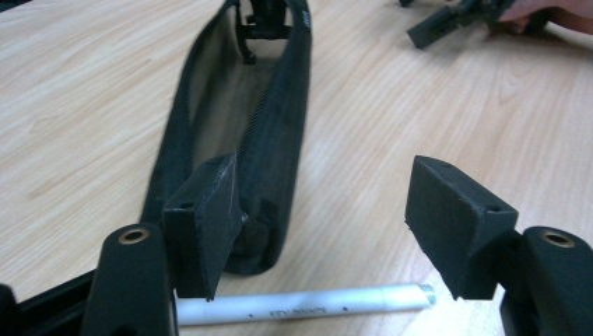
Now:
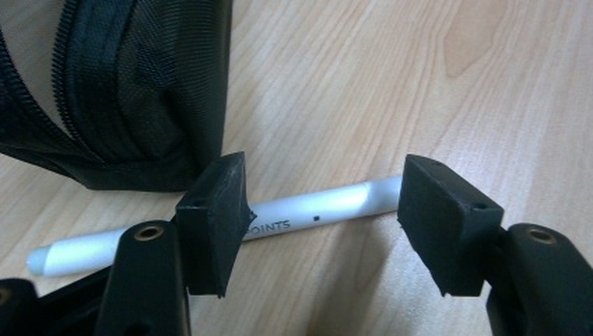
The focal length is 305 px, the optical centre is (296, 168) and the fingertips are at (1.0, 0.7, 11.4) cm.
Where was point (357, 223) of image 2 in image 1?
[373, 316]
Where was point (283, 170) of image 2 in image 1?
[321, 267]
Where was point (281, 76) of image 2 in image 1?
[326, 195]
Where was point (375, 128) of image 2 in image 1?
[390, 243]
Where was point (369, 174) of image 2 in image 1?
[384, 280]
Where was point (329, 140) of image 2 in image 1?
[356, 248]
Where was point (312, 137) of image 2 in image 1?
[344, 245]
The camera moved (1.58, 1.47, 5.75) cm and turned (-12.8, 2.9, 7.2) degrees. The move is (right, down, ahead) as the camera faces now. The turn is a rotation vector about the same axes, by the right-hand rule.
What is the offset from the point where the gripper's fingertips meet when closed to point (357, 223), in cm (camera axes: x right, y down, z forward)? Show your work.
Same point in image 1: (373, 316)
Lens distortion: small
With the camera's turn undone = (373, 316) rotated by (12.8, -2.9, -7.2) degrees = (364, 229)
Disparity in x = 364 - 357 = 7 px, too small to triangulate
Depth by eye ≈ 11.9 cm
Right of the camera = (x - centre x) · depth / focal length = (357 - 296) · 11.9 / 305 = 2.4 cm
Down from the camera = (y - centre y) · depth / focal length = (223 - 168) · 11.9 / 305 = 2.1 cm
From the fingertips = (right, down, depth) - fingertips = (2.4, 2.1, 11.9) - (1.0, 0.7, 11.4) = (1.4, 1.4, 0.5) cm
Between the fingers? maybe
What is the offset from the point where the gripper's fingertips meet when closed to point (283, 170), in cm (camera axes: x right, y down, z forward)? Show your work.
Same point in image 1: (321, 267)
Lens distortion: small
With the camera's turn undone = (321, 267) rotated by (12.8, -2.9, -7.2) degrees = (312, 193)
Disparity in x = 312 - 283 = 29 px
Pixels from centre = 312 - 296 = 16 px
Depth = (focal length · move right - pixels from centre · move ahead) / disparity = (305 · 1.58 - 16 · 5.75) / 29 = (481.9 - 92) / 29 = 389.9 / 29 = 13.4 cm
Right of the camera = (x - centre x) · depth / focal length = (283 - 296) · 13.4 / 305 = -0.6 cm
Down from the camera = (y - centre y) · depth / focal length = (170 - 168) · 13.4 / 305 = 0.1 cm
From the fingertips = (right, down, depth) - fingertips = (-0.6, 0.1, 13.4) - (1.0, 0.7, 11.4) = (-1.6, -0.6, 2.0) cm
Between the fingers? no
